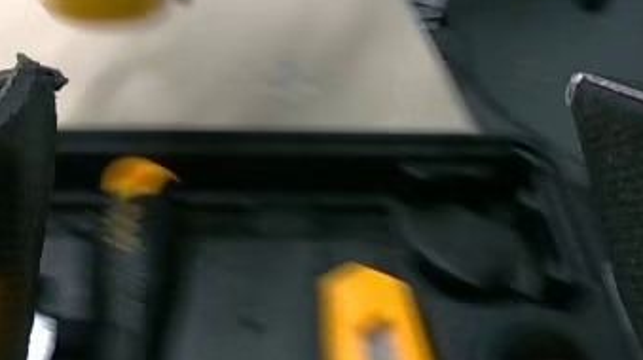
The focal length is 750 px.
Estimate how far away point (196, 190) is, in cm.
25.1
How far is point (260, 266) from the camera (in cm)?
23.1
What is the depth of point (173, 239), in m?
0.24
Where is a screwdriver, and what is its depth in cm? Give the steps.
Location: (135, 232)
Edge pixels: (100, 342), (160, 345)
Apparent span = sqrt((160 - 100)^2 + (345 - 342)^2) = 60 px
Real span: about 1.7 cm
Depth = focal length * real span / apparent span = 750 * 1.7 / 60 = 21.2 cm
